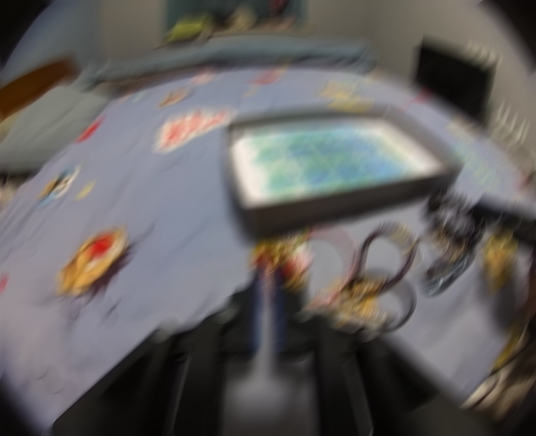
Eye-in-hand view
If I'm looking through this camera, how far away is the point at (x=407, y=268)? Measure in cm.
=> Roughly 14.3 centimetres.
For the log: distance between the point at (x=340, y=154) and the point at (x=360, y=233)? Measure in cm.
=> About 13.3 centimetres, straight-line.
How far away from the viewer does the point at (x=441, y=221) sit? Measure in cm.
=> 15.6 centimetres or so.
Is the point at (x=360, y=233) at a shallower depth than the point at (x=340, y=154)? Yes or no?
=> yes
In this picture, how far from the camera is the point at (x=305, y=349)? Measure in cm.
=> About 6.3 centimetres from the camera.
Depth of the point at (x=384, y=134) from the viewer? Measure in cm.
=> Maybe 29.8 centimetres.
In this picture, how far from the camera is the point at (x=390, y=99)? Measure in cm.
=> Somewhere near 48.2 centimetres.
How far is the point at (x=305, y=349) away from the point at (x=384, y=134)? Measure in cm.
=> About 36.1 centimetres.
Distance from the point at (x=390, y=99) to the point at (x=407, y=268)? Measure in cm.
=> They're about 60.6 centimetres apart.
